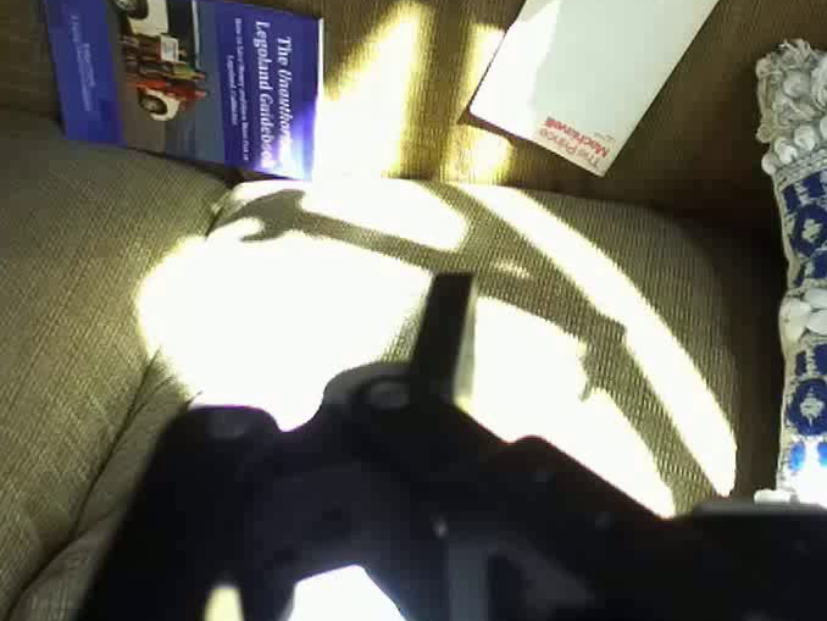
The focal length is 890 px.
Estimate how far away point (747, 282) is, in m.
0.700
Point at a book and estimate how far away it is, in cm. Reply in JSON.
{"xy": [187, 70], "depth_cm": 74.7}
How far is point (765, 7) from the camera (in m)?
0.661
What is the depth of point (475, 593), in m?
0.098
